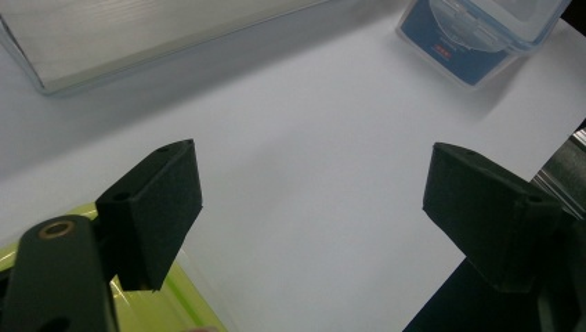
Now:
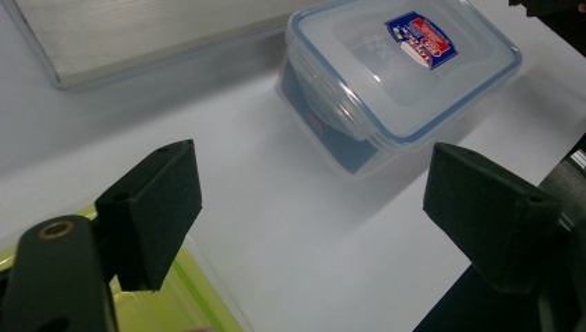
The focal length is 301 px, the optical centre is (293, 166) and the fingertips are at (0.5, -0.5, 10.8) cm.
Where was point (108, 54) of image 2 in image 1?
[93, 57]
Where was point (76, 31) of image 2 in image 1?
[59, 35]
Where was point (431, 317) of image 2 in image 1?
[427, 312]
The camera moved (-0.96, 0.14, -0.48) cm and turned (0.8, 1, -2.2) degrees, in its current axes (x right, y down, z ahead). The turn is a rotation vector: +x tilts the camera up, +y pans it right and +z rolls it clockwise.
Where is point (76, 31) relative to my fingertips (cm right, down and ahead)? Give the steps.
Match in image 1: (59, 35)
Lens distortion: small
Corrected for the turn = (59, 35) rotated by (-0.8, -1, 2.2) degrees = (57, 29)
Disparity in x = 57 - 76 = -19 px
Pixels from centre = 57 - 293 = -236 px
Depth = (focal length * move right - pixels from centre * move ahead) / disparity = (301 * (-0.96) - (-236) * (-0.48)) / (-19) = (-288.96 - 113.28) / (-19) = -402.24 / (-19) = 21.2 cm
Right of the camera = (x - centre x) * depth / focal length = (76 - 293) * 21.2 / 301 = -15.3 cm
Down from the camera = (y - centre y) * depth / focal length = (31 - 166) * 21.2 / 301 = -9.5 cm
Offset = (right, down, depth) - fingertips = (-15.3, -9.5, 21.2) - (0.5, -0.5, 10.8) = (-15.8, -9.0, 10.4) cm
Between the fingers? no
